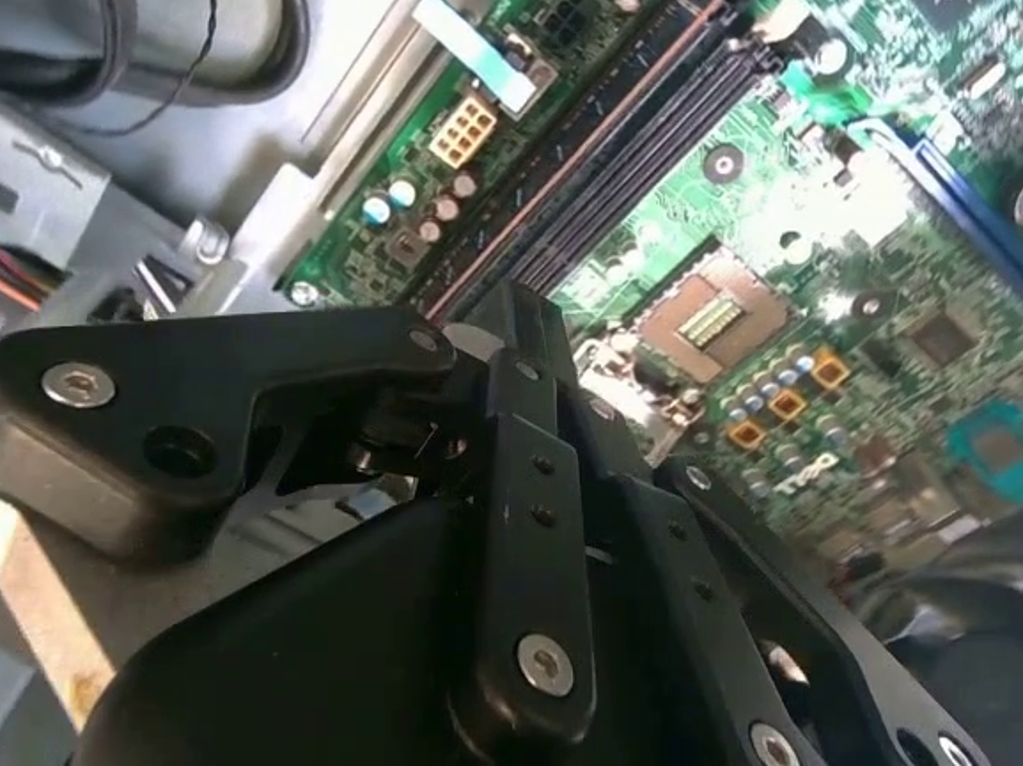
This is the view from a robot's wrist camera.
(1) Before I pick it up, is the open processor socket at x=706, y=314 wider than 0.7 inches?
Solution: Yep.
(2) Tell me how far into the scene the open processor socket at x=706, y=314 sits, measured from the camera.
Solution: About 0.237 meters.
